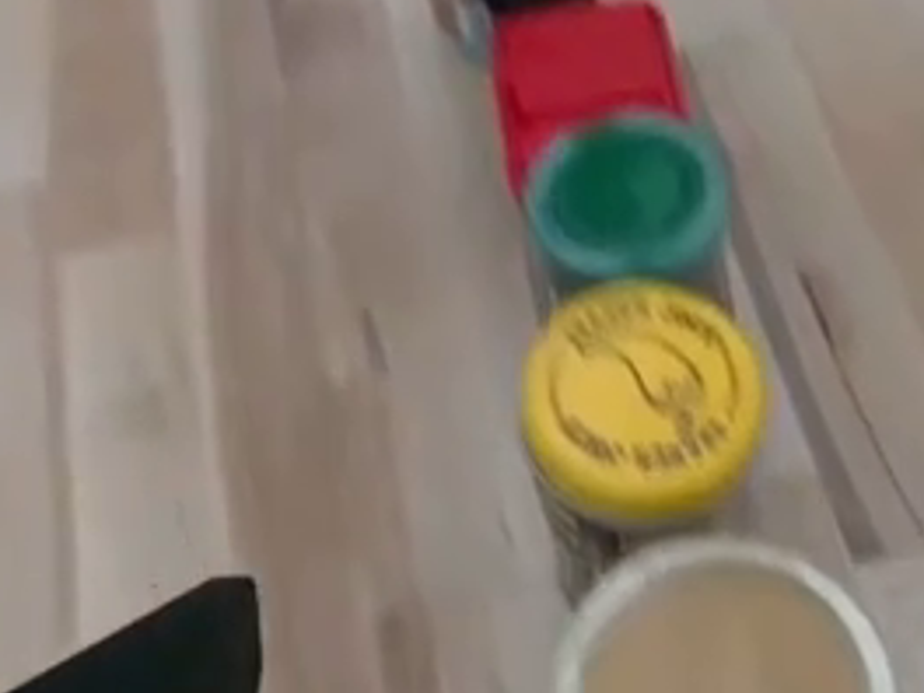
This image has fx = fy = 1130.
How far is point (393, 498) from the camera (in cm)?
34.1
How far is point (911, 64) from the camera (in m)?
0.39
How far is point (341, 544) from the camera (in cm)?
33.7
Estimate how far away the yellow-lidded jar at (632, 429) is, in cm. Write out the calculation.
Physical size: about 4.7 cm
Edge pixels: (533, 455), (763, 395)
Size in the image = sqrt((763 - 533)^2 + (455 - 395)^2) = 238 px
Distance from the camera = focal length * physical size / size in the image = 1130 * 4.7 / 238 = 22.3 cm
